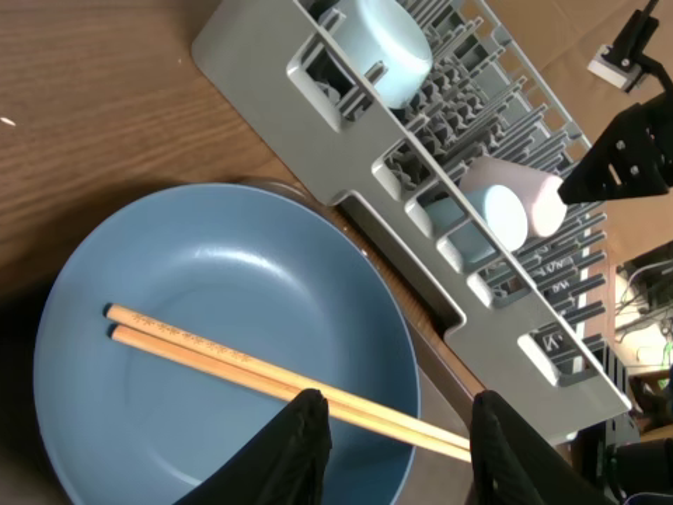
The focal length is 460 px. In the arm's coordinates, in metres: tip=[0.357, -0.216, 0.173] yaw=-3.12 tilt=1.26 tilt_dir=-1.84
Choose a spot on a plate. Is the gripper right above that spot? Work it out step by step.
Plate: at (215, 257)
Where the gripper would land: below the image
Error right in the image ≈ -0.003 m
Error up in the image ≈ 0.139 m
Image right, in the arm's axes = (cos(yaw), sin(yaw)) = (cos(-3.12), sin(-3.12)) = (-1.000, -0.022)
Image up, in the arm's axes = (-sin(yaw), cos(yaw)) = (0.022, -1.000)
Move = error right · image right + error up · image up = -0.003 · (-1.000, -0.022) + 0.139 · (0.022, -1.000) = (0.006, -0.139) m
Goal = tip + move = (0.357, -0.216) + (0.006, -0.139) = (0.363, -0.355) m
Length of the move = √(0.006² + (-0.139)²) = 0.139 m
Lined up (within 0.02 m)? 0.139 ≥ 0.02, so no
